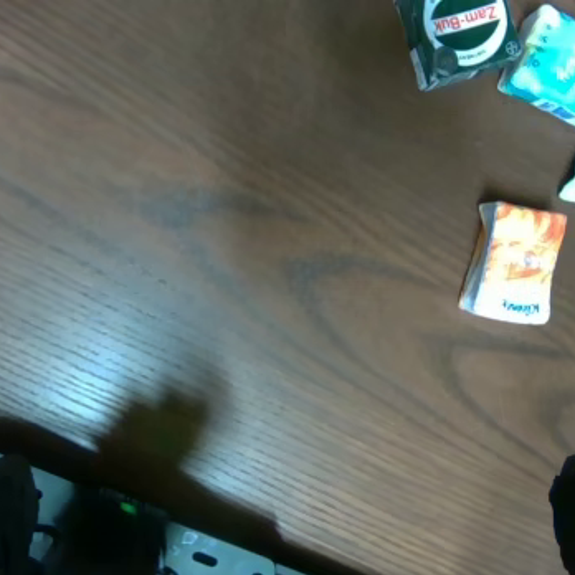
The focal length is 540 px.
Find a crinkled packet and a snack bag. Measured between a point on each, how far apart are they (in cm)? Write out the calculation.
Crinkled packet: at (522, 233), depth ≈ 33.6 cm
Snack bag: at (570, 73), depth ≈ 33.7 cm
Offset across the image ≈ 10.7 cm
Depth offset = 33.7 - 33.6 = 0.1 cm
Distance = sqrt(offset across the image^2 + depth offset^2) = sqrt(10.7^2 + 0.1^2) = 10.7 cm
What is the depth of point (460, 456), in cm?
37.7
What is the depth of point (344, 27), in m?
0.341
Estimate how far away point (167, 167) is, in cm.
33.0
